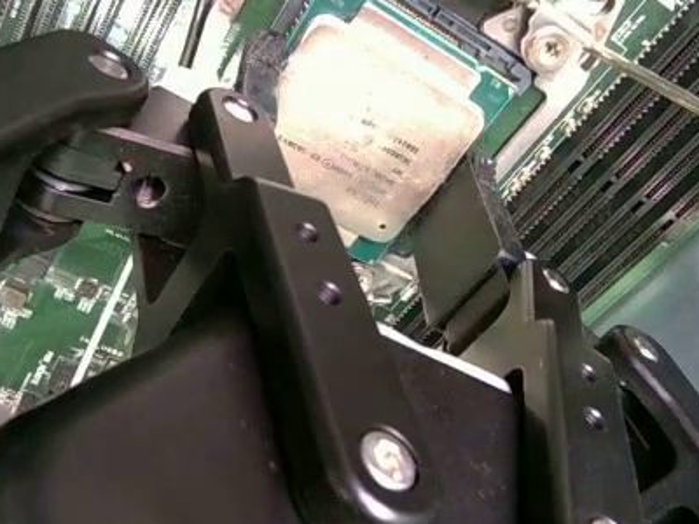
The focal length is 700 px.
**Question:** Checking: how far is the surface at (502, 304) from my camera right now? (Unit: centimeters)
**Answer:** 13

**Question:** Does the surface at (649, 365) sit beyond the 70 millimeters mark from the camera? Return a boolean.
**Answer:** true

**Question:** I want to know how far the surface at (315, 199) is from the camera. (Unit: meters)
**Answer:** 0.10

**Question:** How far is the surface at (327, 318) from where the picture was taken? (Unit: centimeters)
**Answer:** 8

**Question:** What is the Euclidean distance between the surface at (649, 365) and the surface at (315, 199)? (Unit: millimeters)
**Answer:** 68

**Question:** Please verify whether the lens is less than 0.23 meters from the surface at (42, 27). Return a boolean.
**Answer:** true

